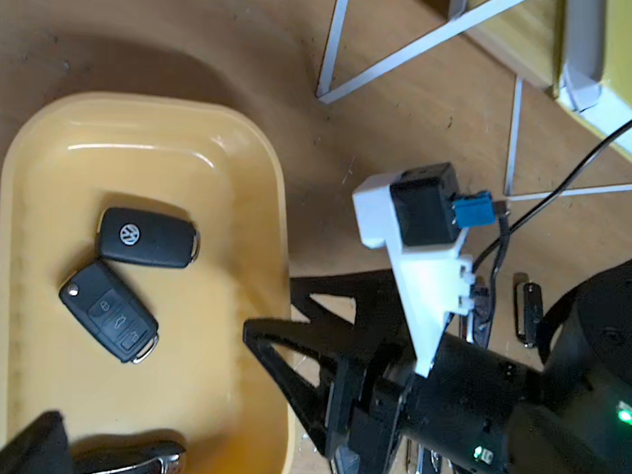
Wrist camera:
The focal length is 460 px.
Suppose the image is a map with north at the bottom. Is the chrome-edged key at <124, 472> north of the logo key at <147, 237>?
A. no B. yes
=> B
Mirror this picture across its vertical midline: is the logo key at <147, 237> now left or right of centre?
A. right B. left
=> A
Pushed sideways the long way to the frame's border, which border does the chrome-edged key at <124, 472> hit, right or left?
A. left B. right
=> B
